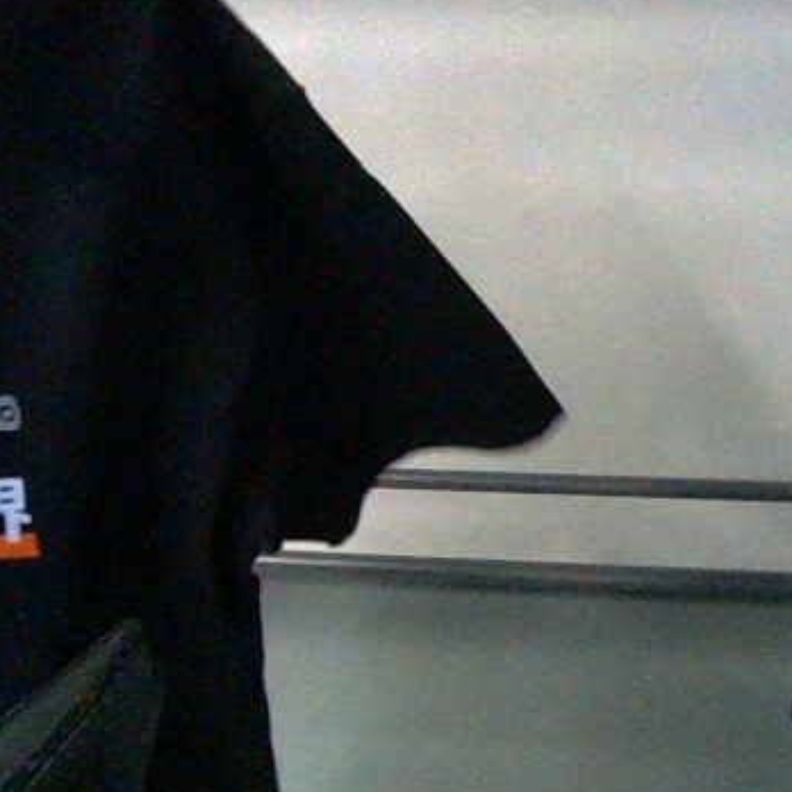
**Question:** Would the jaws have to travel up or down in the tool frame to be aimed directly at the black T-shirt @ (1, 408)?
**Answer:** down

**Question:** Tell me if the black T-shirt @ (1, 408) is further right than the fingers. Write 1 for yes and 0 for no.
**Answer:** 0

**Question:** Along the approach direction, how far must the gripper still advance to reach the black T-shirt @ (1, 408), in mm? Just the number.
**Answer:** 257

